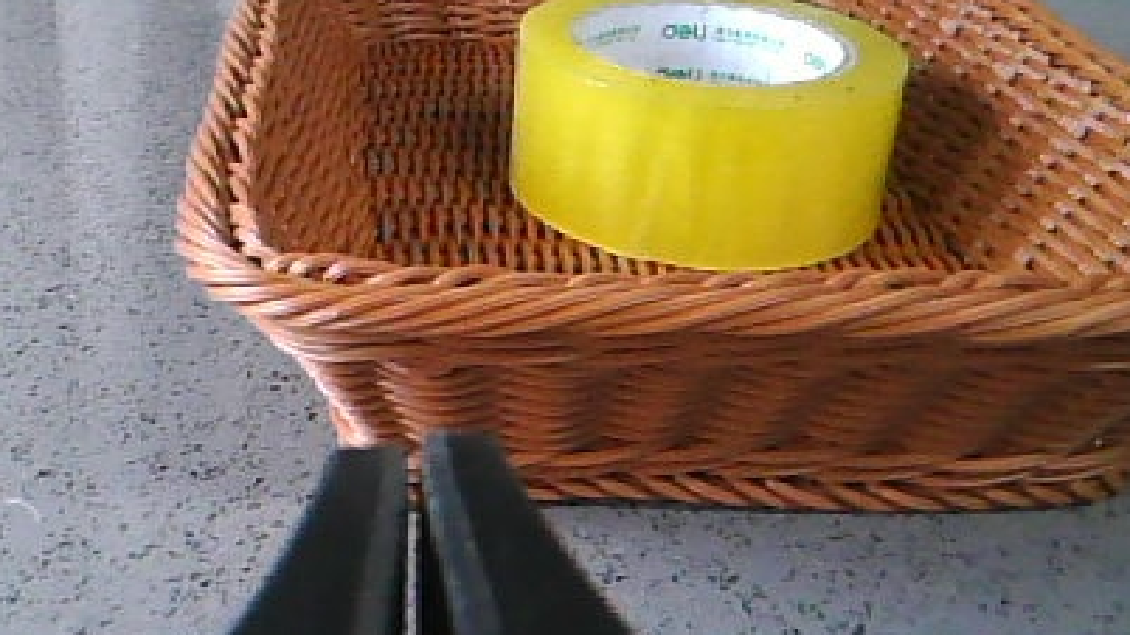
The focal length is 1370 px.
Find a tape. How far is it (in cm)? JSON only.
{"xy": [698, 125], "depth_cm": 35.3}
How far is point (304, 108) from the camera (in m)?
0.378
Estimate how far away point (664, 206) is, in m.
0.363
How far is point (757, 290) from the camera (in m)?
0.242
